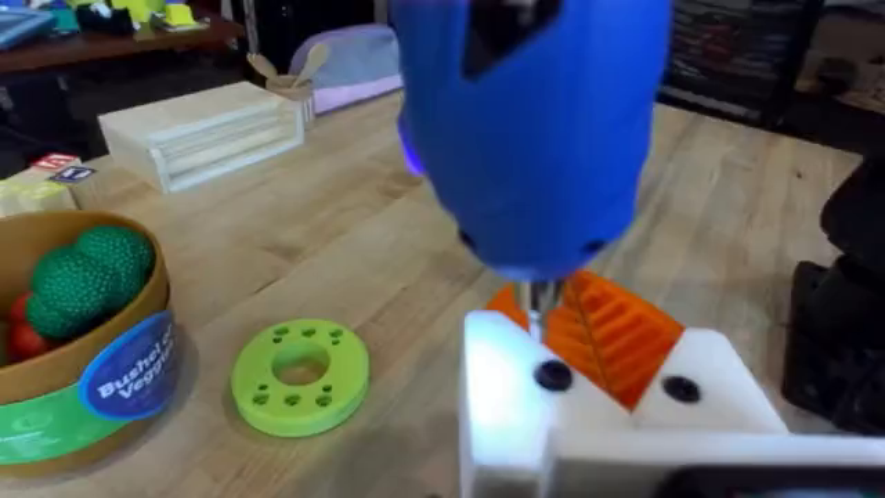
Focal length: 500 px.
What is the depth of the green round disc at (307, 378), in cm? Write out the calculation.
Physical size ≈ 8.7 cm
Edge pixels: (231, 378), (368, 378)
Size in pixels = 368 − 231 = 137 px
Distance = focal length × physical size / size in pixels = 500 × 8.7 / 137 = 31.8 cm
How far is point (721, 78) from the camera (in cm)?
170.8
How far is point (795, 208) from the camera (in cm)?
60.7
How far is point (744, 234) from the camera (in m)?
0.55
